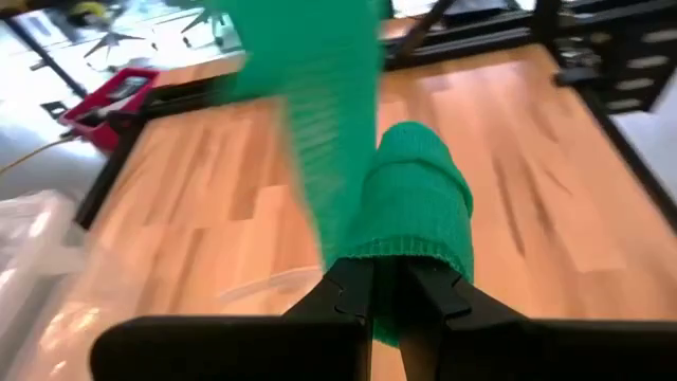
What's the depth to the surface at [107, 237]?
about 50.1 centimetres
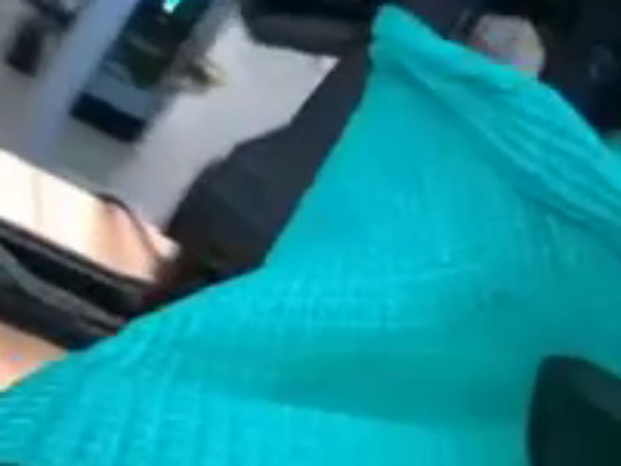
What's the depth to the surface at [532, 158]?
about 11.5 centimetres
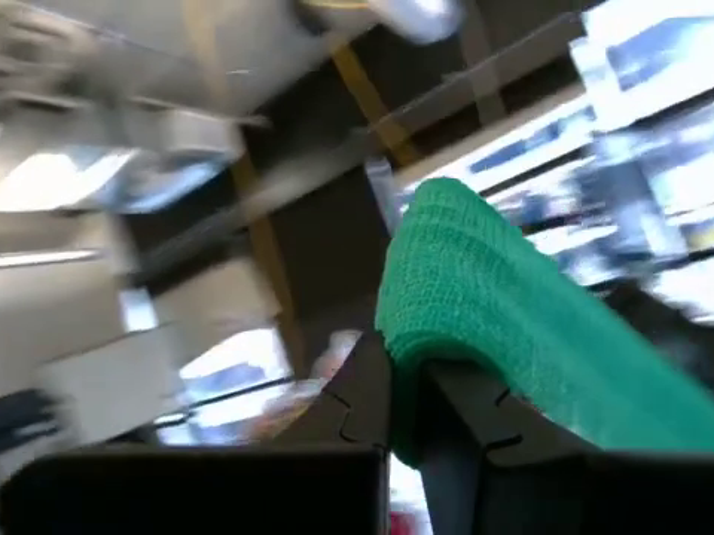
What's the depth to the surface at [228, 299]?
about 391.8 centimetres
